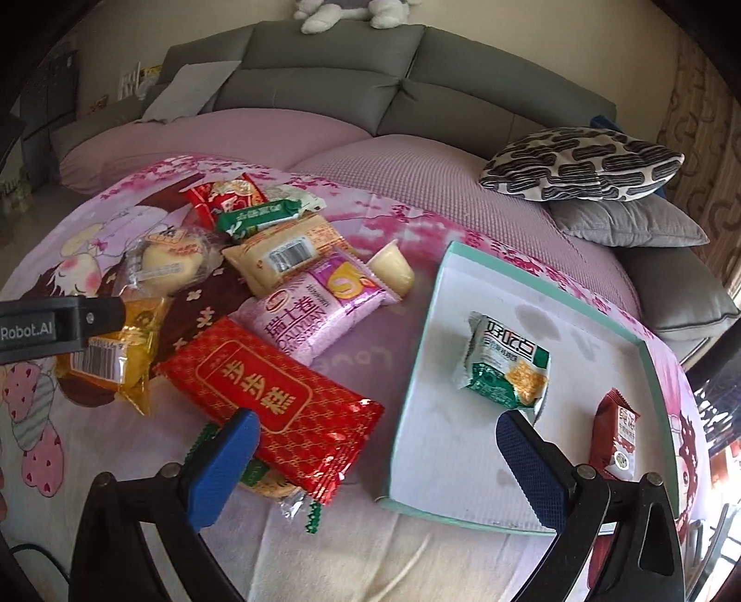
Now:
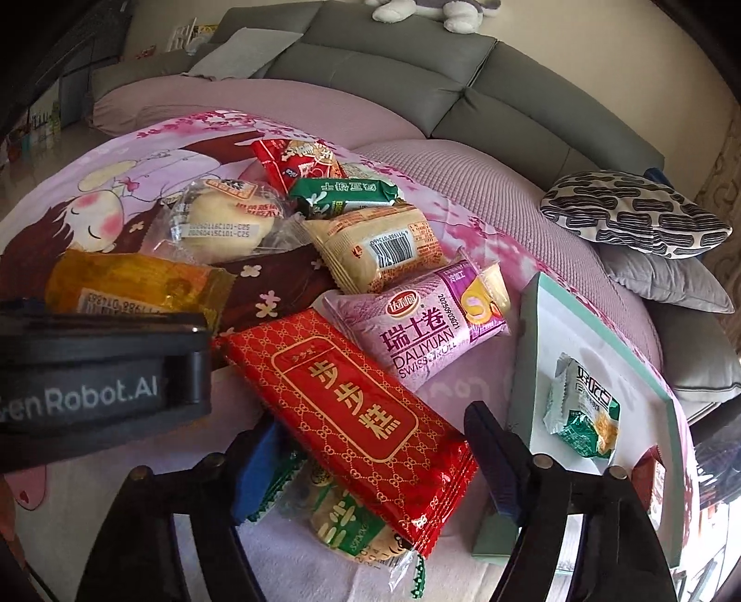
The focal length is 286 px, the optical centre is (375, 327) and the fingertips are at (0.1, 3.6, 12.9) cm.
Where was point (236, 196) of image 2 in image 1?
[170, 242]
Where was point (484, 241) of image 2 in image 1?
[405, 225]
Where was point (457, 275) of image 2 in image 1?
[323, 266]
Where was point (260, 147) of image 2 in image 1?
[192, 194]
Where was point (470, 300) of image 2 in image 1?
[337, 281]
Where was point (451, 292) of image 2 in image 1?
[318, 280]
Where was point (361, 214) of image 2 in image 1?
[264, 233]
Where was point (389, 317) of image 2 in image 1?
[268, 313]
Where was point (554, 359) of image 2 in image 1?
[467, 319]
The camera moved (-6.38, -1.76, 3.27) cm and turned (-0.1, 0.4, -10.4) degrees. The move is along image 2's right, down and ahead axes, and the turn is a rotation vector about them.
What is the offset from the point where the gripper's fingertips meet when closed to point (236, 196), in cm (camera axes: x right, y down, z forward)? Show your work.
In image 1: (170, 242)
Lens distortion: too large to triangulate
Estimated depth ~ 13.3 cm
Right of the camera ~ -7.7 cm
Down from the camera ~ -7.3 cm
From the fingertips = (right, down, depth) - fingertips = (-7.7, -7.3, 13.3) - (0.1, 3.6, 12.9) = (-7.8, -10.9, 0.4) cm
Between the fingers? no
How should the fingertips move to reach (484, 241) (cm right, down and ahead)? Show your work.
In image 1: (405, 225)
Lens distortion: too large to triangulate
Estimated depth ~ 28.2 cm
Right of the camera ~ 11.7 cm
Down from the camera ~ -9.3 cm
From the fingertips = (right, down, depth) - fingertips = (11.7, -9.3, 28.2) - (0.1, 3.6, 12.9) = (11.6, -12.9, 15.3) cm
Between the fingers? no
